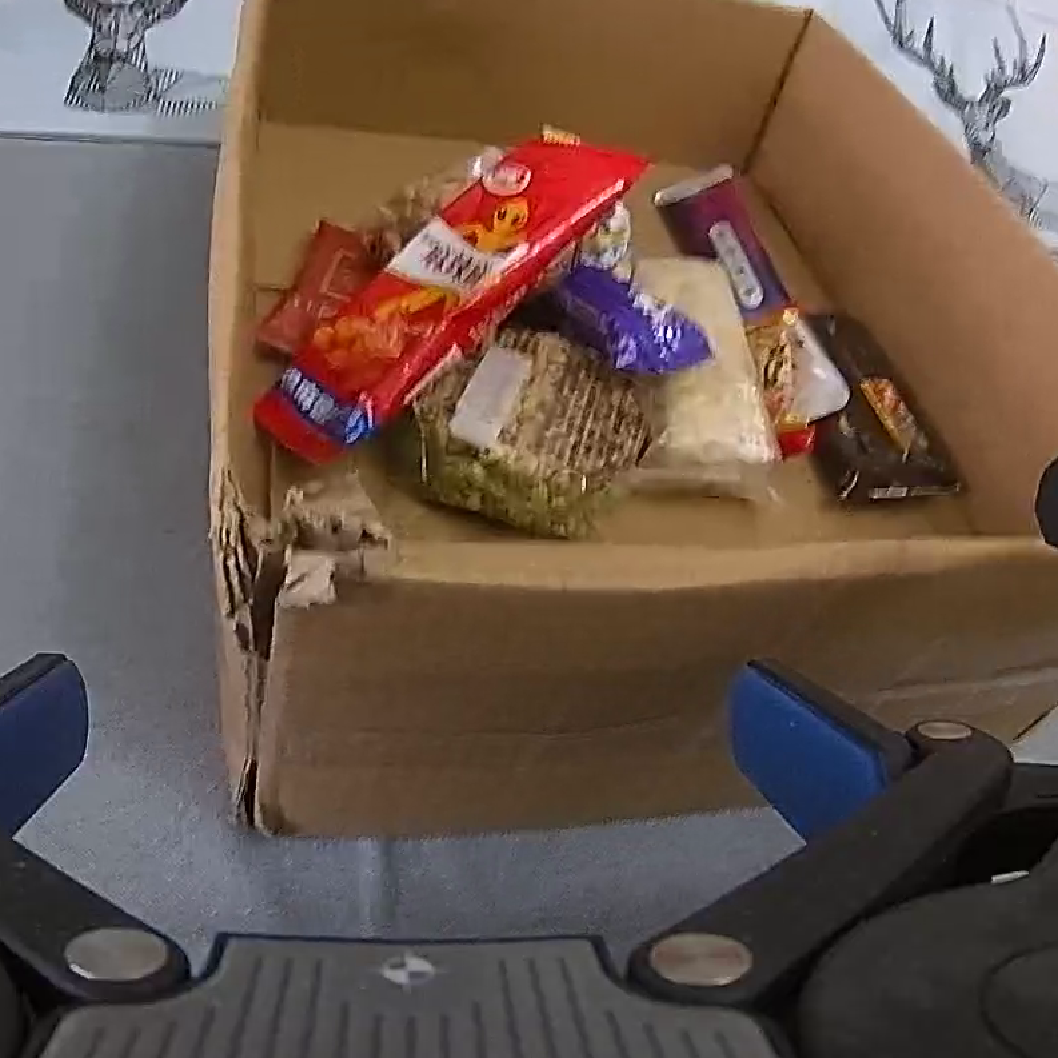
The camera sees the red packet located at 482,255 at a depth of 31.5 cm.
Judging from the image, the red packet located at 482,255 is about 14.1 cm long.
